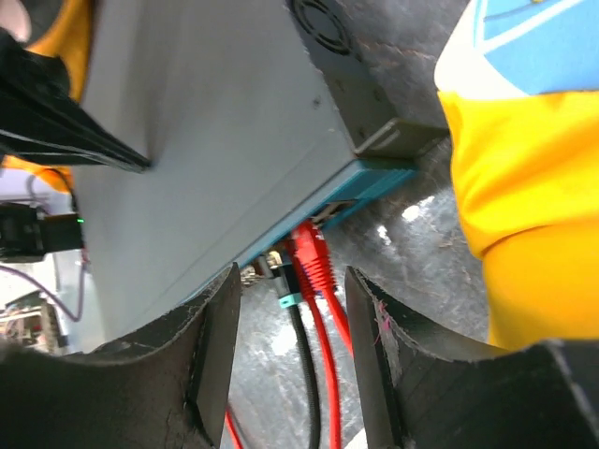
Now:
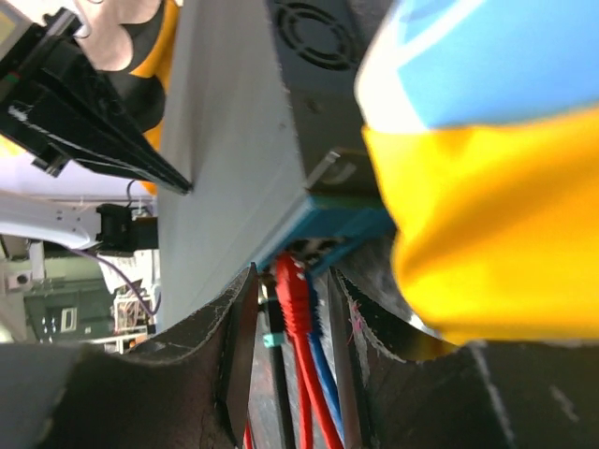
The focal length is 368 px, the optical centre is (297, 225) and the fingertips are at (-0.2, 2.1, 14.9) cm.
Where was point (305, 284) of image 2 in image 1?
[324, 244]
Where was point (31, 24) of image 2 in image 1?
out of view
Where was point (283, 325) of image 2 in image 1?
[300, 286]
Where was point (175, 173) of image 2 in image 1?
[134, 153]
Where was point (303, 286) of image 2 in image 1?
[323, 246]
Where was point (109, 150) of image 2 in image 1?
[59, 137]
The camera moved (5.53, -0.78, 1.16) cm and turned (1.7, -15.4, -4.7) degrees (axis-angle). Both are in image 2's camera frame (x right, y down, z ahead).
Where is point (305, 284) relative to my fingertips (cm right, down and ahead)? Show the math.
In image 1: (324, 244)
Lens distortion: small
With the camera's turn undone = (324, 244) rotated by (-1.7, 15.4, 4.7) degrees = (426, 263)
Shift in x = 426 - 305 = 121 px
Pixels from centre = 426 - 297 = 129 px
Depth = (focal length · move right - pixels from centre · move ahead) / shift = (368 · 5.53 - 129 · 1.16) / 121 = (2035.04 - 149.64) / 121 = 1885.4 / 121 = 15.6 cm
Right of the camera = (x - centre x) · depth / focal length = (305 - 297) · 15.6 / 368 = 0.3 cm
Down from the camera = (y - centre y) · depth / focal length = (284 - 225) · 15.6 / 368 = 2.5 cm
From the fingertips = (right, down, depth) - fingertips = (0.3, 2.5, 15.6) - (-0.2, 2.1, 14.9) = (0.5, 0.4, 0.7) cm
Between the fingers? yes
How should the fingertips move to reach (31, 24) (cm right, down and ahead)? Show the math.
In image 1: out of view, so can't triangulate
Depth ≈ 19.3 cm
Right of the camera ≈ -14.2 cm
Down from the camera ≈ -10.7 cm
From the fingertips = (right, down, depth) - fingertips = (-14.2, -10.7, 19.3) - (-0.2, 2.1, 14.9) = (-14.0, -12.8, 4.4) cm
Between the fingers? no
